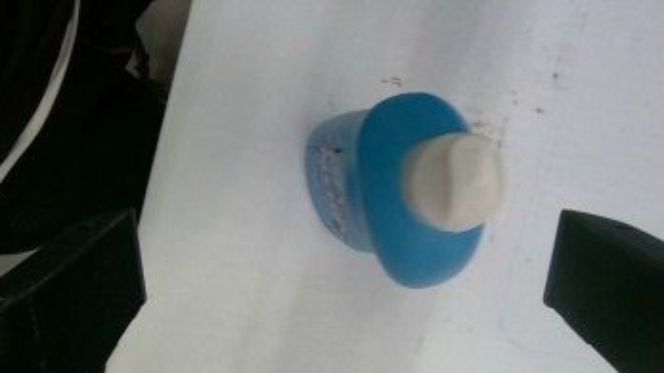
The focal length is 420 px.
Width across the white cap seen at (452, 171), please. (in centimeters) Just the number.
3.1
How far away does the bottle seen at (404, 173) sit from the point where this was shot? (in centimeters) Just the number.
14.6
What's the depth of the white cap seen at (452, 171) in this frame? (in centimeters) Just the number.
12.9
